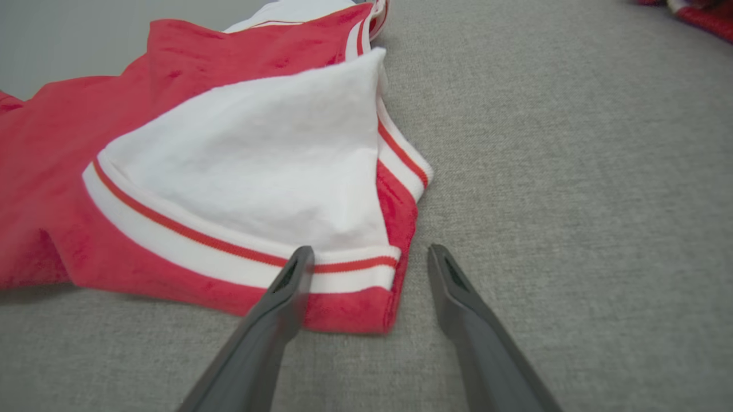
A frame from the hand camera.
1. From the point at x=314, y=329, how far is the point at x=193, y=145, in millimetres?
Best guess: 85 millimetres.
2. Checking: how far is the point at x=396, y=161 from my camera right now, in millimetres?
It's about 114 millimetres away.
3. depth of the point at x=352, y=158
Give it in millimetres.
Roughly 113 millimetres.
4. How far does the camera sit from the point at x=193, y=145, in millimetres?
Depth: 110 millimetres.
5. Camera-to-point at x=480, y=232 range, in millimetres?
Depth: 101 millimetres.
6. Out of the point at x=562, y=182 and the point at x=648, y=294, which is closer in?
Closer: the point at x=648, y=294
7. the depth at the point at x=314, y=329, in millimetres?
Around 96 millimetres.
